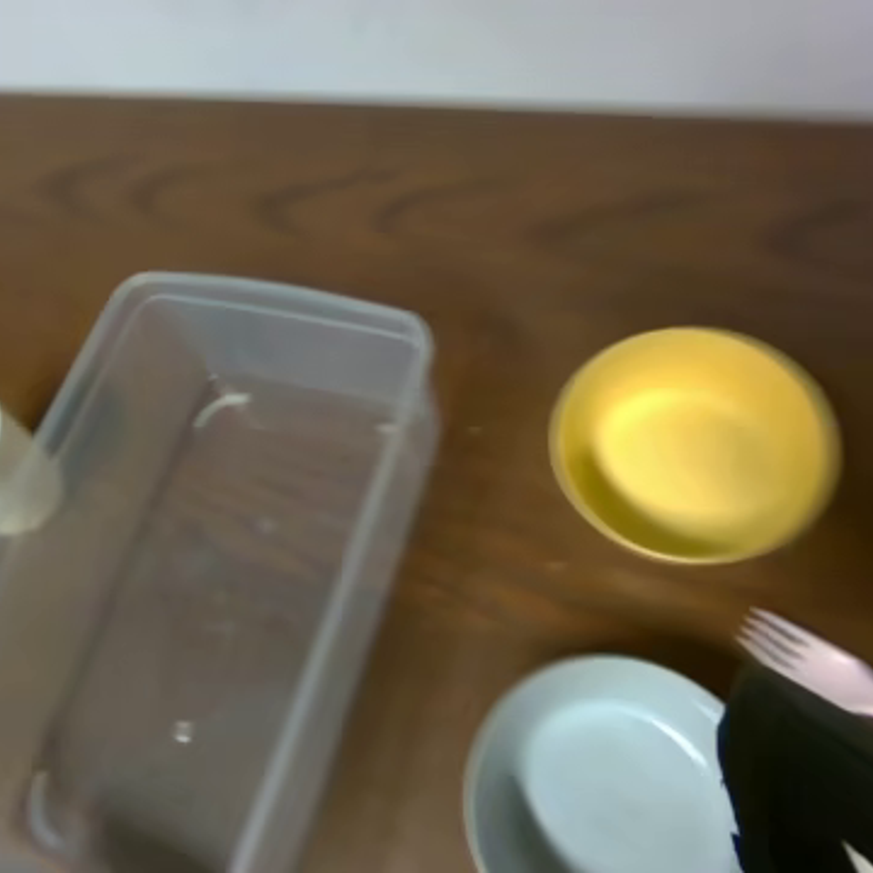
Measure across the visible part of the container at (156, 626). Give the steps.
Real span ≈ 19.2 cm
Edges: (1, 533), (364, 656)
Apparent span = sqrt((364 - 1)^2 + (656 - 533)^2) = 383 px
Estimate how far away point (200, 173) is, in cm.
59.4
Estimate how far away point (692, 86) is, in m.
0.472
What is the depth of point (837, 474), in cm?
37.9
